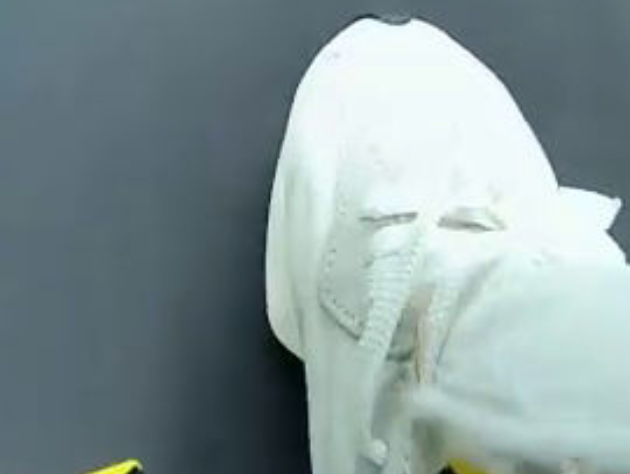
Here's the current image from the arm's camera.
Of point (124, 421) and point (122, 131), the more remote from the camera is point (122, 131).
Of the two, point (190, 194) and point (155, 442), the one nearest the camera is point (155, 442).
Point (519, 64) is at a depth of 8.6 in.
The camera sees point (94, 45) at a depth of 8.6 in.
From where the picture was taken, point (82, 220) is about 7.5 in away.
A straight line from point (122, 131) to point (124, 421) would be 4.8 in long.
